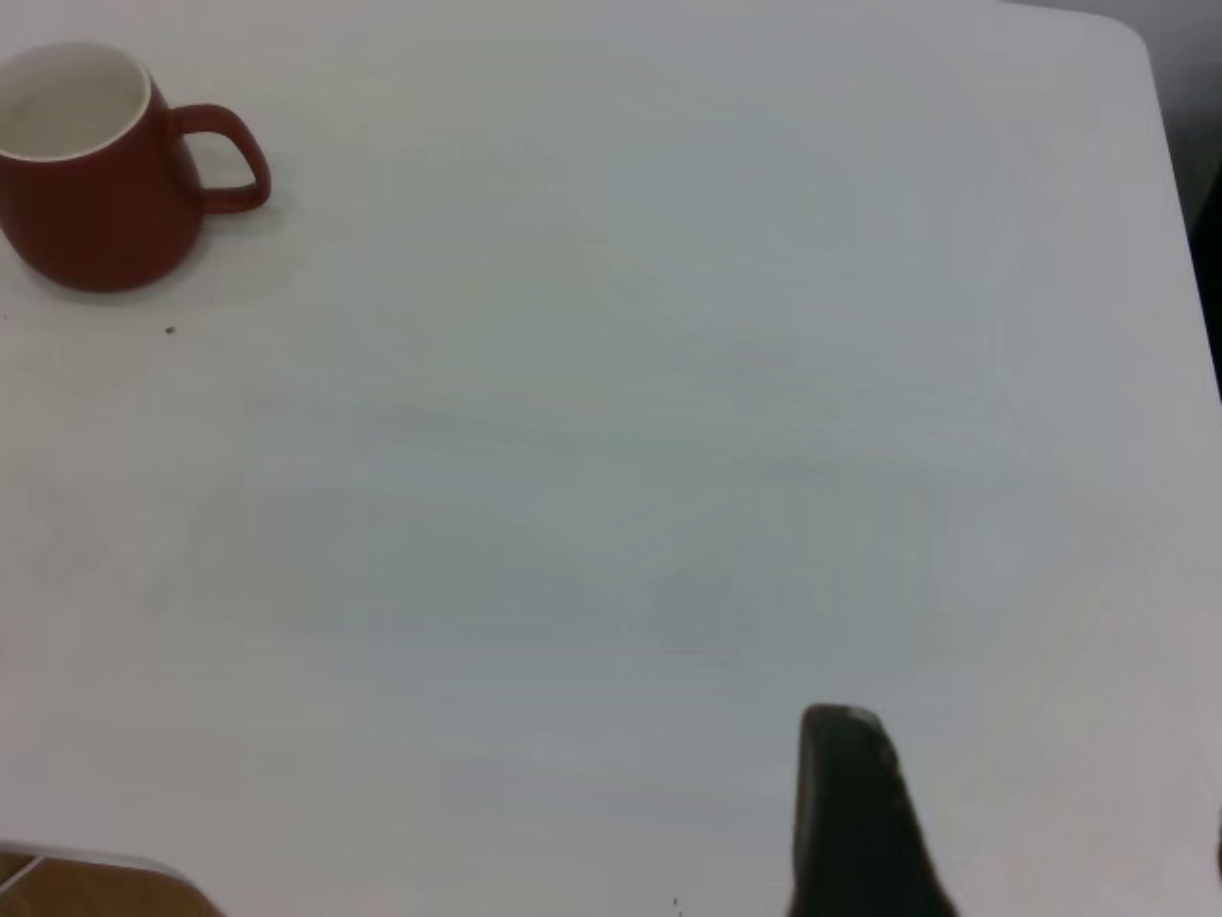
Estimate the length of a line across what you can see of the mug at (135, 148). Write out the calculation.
True size ≈ 10.0 cm
Opposite edges: (135, 60), (135, 285)
Size in pixels = 285 − 60 = 225 px
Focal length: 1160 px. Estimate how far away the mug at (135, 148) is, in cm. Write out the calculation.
Distance from the camera = focal length × true size ÷ size in pixels = 1160 × 10.0 ÷ 225 = 51.6 cm
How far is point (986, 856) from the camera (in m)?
0.45
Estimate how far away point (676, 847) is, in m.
0.45
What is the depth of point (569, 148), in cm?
61.1
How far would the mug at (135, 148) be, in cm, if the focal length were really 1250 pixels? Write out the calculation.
Distance from the camera = focal length × true size ÷ size in pixels = 1250 × 10.0 ÷ 225 = 55.6 cm
